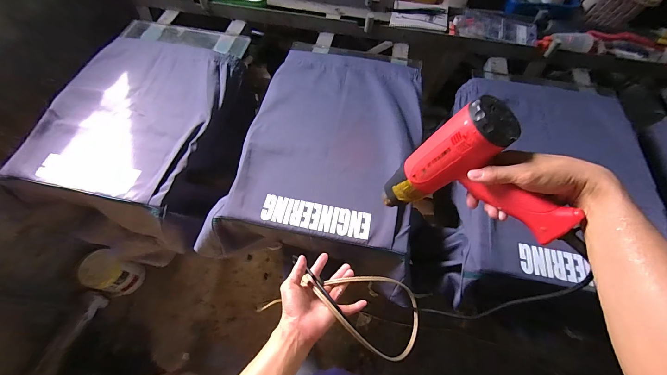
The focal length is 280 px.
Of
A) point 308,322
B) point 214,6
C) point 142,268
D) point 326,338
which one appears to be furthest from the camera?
point 142,268

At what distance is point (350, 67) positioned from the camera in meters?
0.86

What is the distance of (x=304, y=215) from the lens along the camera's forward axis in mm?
626

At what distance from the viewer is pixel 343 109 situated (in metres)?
0.78

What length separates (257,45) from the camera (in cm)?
166.4

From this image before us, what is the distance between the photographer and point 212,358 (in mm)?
1330

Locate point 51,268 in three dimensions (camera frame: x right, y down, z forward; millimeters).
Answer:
(-1130, 325, 1140)

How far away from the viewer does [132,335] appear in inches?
48.80

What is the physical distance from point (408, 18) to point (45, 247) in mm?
1587

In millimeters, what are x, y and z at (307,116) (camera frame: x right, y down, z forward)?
(-70, -189, 762)

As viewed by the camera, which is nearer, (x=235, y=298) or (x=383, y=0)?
(x=383, y=0)

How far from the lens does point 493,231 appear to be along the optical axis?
60.9cm

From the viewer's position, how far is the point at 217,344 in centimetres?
136.0

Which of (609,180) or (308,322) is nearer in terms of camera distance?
(609,180)

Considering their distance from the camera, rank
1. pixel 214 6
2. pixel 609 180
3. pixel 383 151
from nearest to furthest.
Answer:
pixel 609 180, pixel 383 151, pixel 214 6

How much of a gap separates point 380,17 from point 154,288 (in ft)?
4.86

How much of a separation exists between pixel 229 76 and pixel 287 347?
0.75m

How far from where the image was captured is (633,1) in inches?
33.31

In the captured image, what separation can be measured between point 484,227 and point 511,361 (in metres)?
1.12

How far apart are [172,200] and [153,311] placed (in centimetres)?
92.2

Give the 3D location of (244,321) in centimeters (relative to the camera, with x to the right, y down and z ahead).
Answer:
(-45.6, 68.3, 145.6)

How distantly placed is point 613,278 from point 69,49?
1788mm

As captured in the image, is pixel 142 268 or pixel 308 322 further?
pixel 142 268
